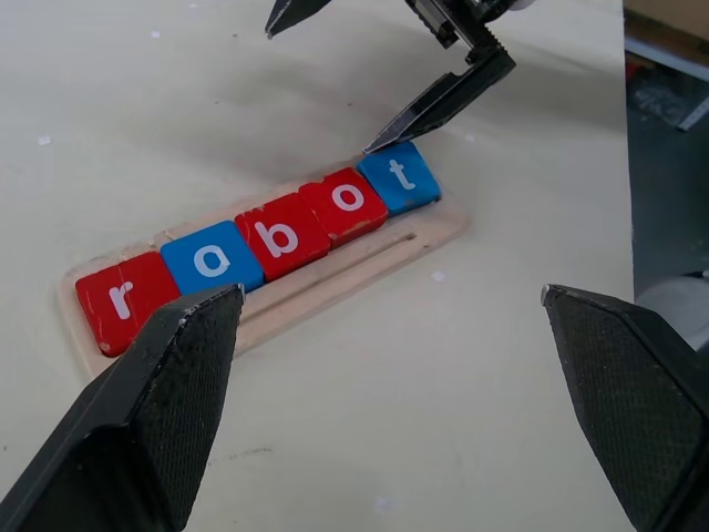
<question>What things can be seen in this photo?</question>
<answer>Red and blue letter tiles in a wooden holder, along with black gripper fingers, are in view on a pale surface.</answer>
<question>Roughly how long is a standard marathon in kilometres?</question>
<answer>About 42.2 kilometres</answer>
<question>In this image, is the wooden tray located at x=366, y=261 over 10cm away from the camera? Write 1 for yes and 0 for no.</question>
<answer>1</answer>
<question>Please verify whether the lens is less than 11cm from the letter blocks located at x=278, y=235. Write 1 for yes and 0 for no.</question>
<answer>0</answer>
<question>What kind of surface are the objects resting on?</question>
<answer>A pale, off-white tabletop</answer>
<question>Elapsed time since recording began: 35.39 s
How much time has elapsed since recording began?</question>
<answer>35.39 s</answer>
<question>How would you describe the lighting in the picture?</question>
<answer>The lighting is fairly soft and even, with faint shadows on the pale surface.</answer>
